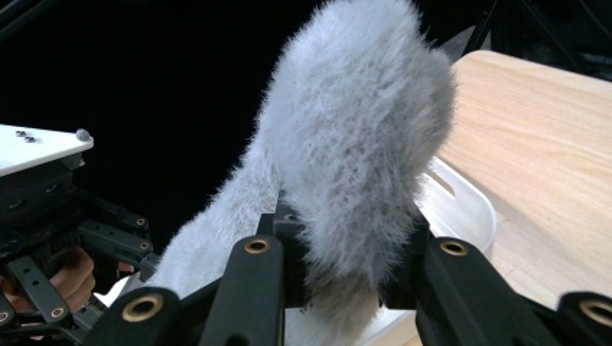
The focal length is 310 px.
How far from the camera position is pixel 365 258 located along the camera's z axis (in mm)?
76

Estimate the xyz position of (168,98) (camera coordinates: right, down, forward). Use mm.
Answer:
(-373, -201, 849)

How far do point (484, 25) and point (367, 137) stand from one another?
1.378 meters

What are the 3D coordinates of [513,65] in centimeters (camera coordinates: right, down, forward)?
(28.8, -14.9, 43.1)

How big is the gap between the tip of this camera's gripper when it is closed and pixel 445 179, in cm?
20.4

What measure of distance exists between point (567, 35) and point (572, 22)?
0.145 ft

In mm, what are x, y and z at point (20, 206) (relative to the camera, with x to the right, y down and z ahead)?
(-163, 20, 179)

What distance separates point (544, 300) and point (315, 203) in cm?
28.6

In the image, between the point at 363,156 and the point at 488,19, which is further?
the point at 488,19

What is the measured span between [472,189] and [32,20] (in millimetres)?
884

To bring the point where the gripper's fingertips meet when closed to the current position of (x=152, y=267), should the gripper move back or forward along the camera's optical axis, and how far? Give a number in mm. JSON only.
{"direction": "forward", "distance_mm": 86}

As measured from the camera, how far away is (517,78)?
414 mm

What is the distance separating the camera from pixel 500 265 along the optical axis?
289 mm

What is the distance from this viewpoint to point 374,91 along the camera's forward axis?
0.068 meters

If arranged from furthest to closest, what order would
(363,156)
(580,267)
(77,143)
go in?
(580,267) → (77,143) → (363,156)

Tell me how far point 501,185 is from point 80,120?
90.4 centimetres

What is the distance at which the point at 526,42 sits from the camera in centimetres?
118.0

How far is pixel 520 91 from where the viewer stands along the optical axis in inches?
15.69

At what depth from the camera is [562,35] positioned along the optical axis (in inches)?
43.18

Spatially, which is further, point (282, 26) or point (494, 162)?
point (282, 26)

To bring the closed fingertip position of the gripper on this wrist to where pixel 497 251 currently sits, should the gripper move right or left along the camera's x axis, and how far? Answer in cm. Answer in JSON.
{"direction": "right", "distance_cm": 17.4}

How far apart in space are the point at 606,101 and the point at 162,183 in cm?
97.6

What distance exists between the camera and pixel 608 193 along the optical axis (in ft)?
0.936

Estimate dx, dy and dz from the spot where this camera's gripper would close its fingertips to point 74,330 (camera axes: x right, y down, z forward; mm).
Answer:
(-130, 76, 50)

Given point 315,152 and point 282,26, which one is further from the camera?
point 282,26

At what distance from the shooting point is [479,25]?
1170 mm

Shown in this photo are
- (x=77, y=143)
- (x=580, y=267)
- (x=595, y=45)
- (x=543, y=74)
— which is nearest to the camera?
(x=77, y=143)
